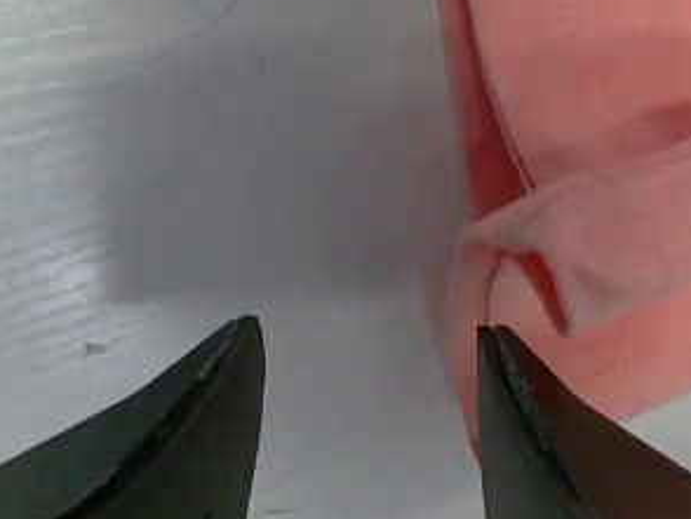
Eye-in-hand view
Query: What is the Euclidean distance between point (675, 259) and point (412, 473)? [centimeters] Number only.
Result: 8.0
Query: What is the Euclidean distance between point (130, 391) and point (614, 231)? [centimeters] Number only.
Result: 10.1
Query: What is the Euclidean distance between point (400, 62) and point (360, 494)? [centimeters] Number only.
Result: 9.8
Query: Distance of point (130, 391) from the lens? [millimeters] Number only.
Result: 191
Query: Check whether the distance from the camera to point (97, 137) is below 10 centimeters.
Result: no
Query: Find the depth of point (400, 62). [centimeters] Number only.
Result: 17.4
